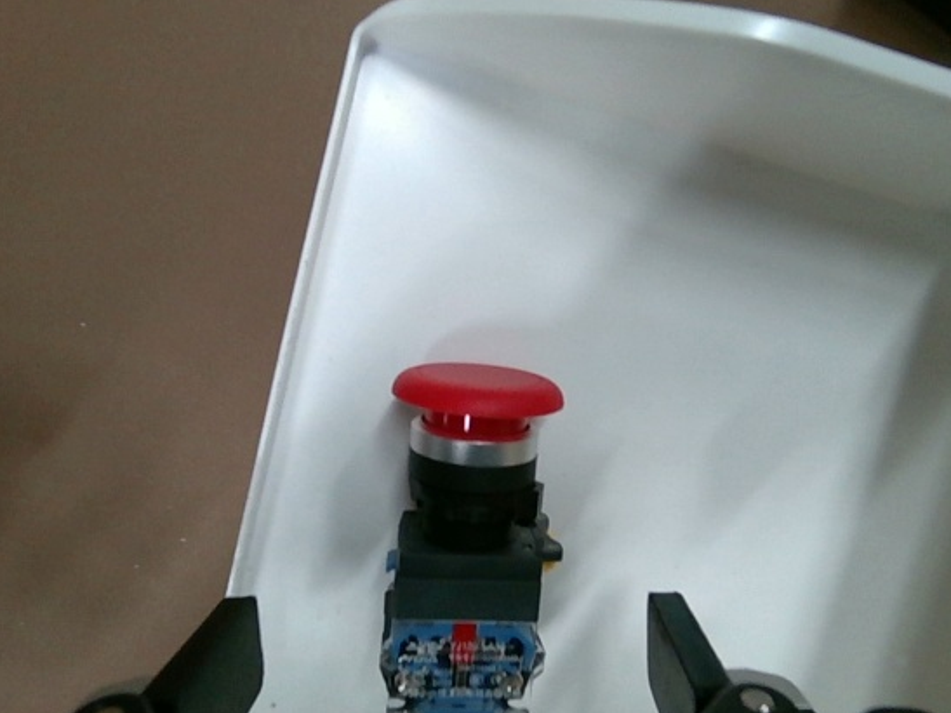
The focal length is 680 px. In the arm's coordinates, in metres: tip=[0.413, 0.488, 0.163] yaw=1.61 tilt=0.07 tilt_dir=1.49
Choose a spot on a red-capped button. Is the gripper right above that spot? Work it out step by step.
Red-capped button: pixel (472, 536)
Spot straight below the gripper: (453, 607)
Offset right in the picture ≈ 0.005 m
Offset up in the picture ≈ 0.023 m
Picture right, in the arm's axes = (cos(yaw), sin(yaw)) = (cos(1.61), sin(1.61)) = (-0.039, 0.999)
Picture up, in the arm's axes = (-sin(yaw), cos(yaw)) = (-0.999, -0.039)
Move = offset right × picture right + offset up × picture up = 0.005 × (-0.039, 0.999) + 0.023 × (-0.999, -0.039) = (-0.023, 0.004) m
New position = tip + move = (0.413, 0.488) + (-0.023, 0.004) = (0.390, 0.492) m
Length of the move = √((-0.023)² + 0.004²) = 0.023 m
Lined up (within 0.02 m)? 0.023 ≥ 0.02, so no
